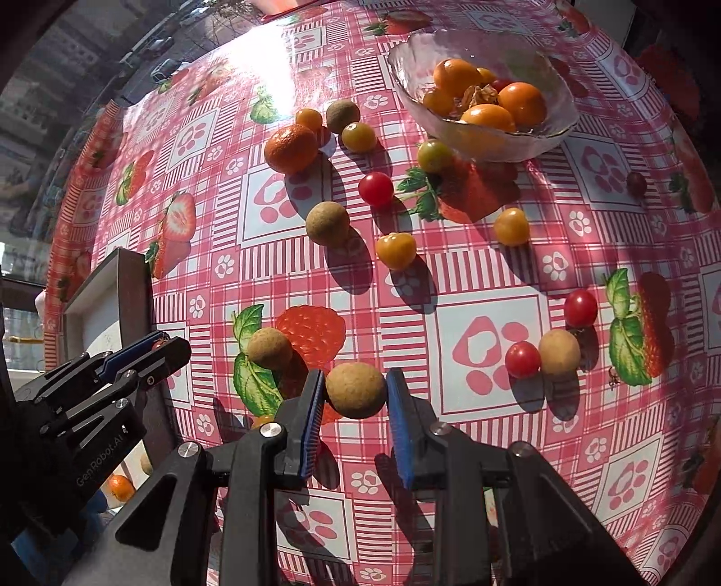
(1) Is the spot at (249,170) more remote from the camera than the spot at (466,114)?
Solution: Yes.
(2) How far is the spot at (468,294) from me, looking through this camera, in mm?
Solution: 147 millimeters.
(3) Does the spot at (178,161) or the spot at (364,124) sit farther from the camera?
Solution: The spot at (178,161).
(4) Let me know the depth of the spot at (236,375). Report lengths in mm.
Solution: 178 millimeters.
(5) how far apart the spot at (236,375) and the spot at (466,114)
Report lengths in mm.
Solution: 229 millimeters.
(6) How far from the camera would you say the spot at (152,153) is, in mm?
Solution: 256 millimeters.
